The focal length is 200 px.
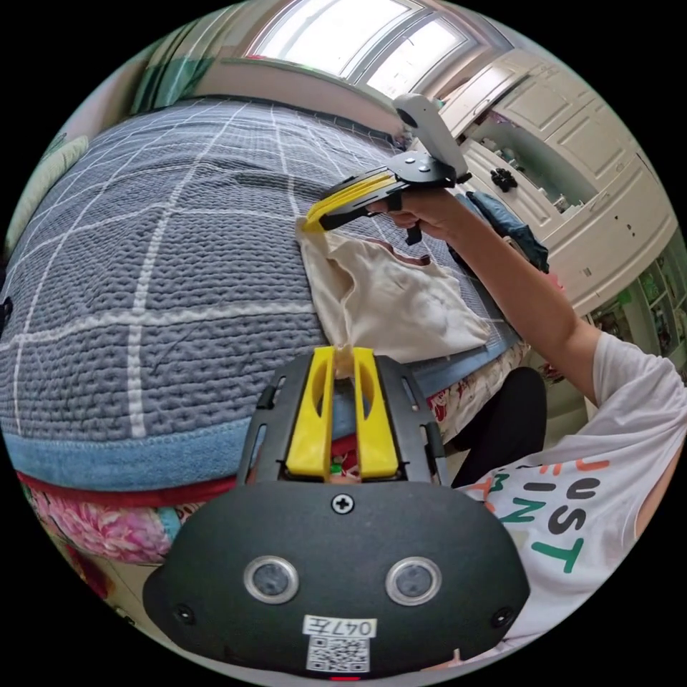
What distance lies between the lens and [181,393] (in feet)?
0.34

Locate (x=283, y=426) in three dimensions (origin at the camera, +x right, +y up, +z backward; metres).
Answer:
(-0.024, -0.030, -0.073)

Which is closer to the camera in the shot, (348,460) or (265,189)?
(348,460)

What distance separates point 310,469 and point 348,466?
0.327 feet

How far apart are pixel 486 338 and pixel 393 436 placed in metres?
0.40

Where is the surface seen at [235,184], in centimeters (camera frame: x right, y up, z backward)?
(-16.2, 24.1, -21.0)

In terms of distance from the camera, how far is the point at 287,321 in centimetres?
16.6

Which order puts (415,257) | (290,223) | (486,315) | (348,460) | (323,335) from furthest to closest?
(486,315), (415,257), (290,223), (323,335), (348,460)

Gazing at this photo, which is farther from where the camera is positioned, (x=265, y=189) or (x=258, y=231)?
(x=265, y=189)

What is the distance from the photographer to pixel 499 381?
0.38m

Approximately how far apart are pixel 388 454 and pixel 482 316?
0.52m

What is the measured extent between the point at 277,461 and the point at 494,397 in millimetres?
510

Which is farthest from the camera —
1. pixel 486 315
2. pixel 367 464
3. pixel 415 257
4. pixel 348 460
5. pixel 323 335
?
pixel 486 315

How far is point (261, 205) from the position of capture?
0.710 feet

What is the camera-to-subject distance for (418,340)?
9.26 inches

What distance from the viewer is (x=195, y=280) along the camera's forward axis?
0.14 m

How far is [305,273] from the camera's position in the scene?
0.20 meters

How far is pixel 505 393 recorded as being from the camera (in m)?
0.38

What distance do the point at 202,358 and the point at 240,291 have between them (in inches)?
2.61

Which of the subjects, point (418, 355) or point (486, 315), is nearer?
point (418, 355)

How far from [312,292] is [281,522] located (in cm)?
18.2

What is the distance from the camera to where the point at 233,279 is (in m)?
0.15

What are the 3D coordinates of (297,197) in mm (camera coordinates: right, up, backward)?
(-78, 245, -266)
